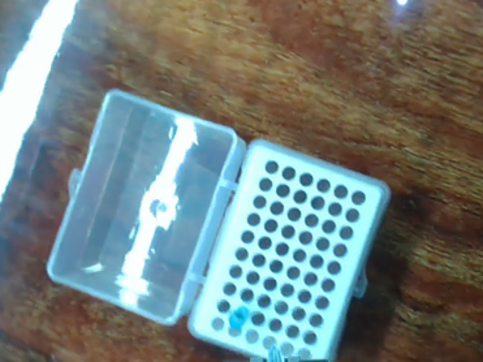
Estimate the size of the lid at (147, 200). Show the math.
Physical size ≈ 12.9 cm
Opposite edges: (113, 302), (177, 112)
Size in the image = √((177 - 113)² + (302 - 112)²) = 200 px
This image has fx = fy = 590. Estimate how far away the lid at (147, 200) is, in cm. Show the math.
Distance = focal length × physical size / size in the image = 590 × 12.9 / 200 = 38.1 cm
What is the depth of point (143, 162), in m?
0.388
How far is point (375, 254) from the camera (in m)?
0.389
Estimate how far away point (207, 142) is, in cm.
38.7
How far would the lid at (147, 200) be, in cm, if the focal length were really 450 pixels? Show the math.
Distance = focal length × physical size / size in the image = 450 × 12.9 / 200 = 29.0 cm
